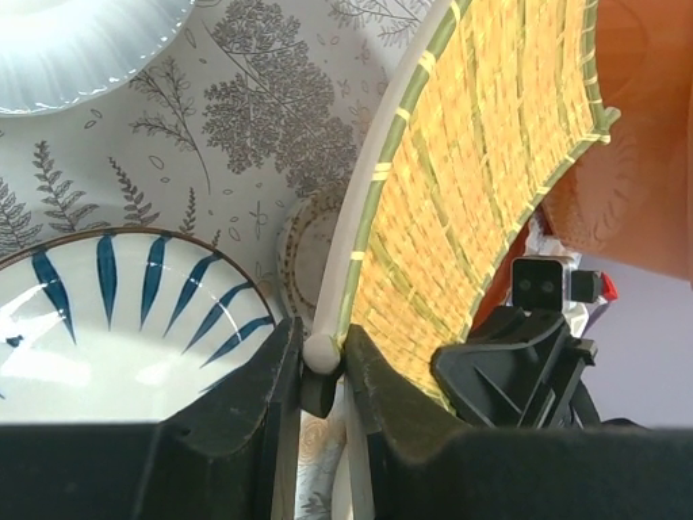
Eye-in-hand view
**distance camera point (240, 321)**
Approximately 11.3 in.

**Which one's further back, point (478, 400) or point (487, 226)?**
Point (478, 400) sits farther back.

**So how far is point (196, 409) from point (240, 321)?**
That's roughly 8.1 in.

